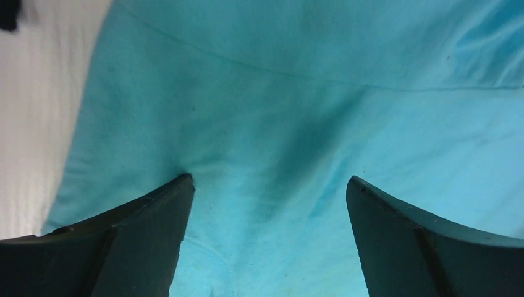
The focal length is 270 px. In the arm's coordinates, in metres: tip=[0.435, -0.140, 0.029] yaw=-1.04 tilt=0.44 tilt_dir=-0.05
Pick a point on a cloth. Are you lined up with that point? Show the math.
Cloth: pixel (272, 142)
Spot straight below the gripper: (261, 171)
Offset right in the picture ≈ 0.007 m
Offset up in the picture ≈ 0.019 m
Picture right, in the arm's axes = (cos(yaw), sin(yaw)) = (cos(-1.04), sin(-1.04)) = (0.506, -0.862)
Picture up, in the arm's axes = (-sin(yaw), cos(yaw)) = (0.862, 0.506)
Move = offset right × picture right + offset up × picture up = 0.007 × (0.506, -0.862) + 0.019 × (0.862, 0.506) = (0.020, 0.004) m
Target = tip + move = (0.435, -0.140) + (0.020, 0.004) = (0.455, -0.136) m
Distance to move = √(0.020² + 0.004²) = 0.02040 m
Lined up (within 0.02 m)? 0.02040 ≥ 0.02, so no
